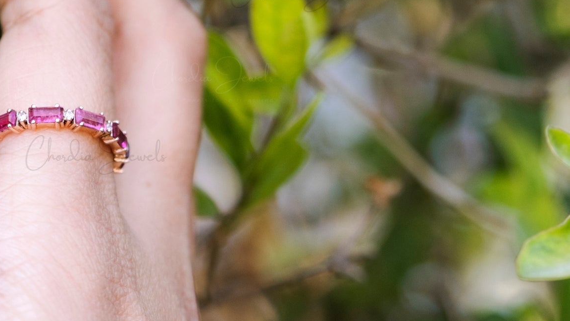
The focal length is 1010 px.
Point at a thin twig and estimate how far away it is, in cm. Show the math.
Pixel: (417, 161)
Opposite edges: (309, 72), (503, 234)
Apparent size = √((503 - 309)² + (234 - 72)²) = 253 px
Real size ≈ 5.2 cm
Distance from the camera = focal length · real size / apparent size = 1010 · 5.2 / 253 = 20.8 cm
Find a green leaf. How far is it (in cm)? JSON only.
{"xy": [278, 18], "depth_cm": 15.9}
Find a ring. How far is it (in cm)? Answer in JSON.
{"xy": [55, 121], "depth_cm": 13.2}
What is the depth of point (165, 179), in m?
0.148
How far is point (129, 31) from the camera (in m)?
0.157
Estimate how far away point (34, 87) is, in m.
0.135
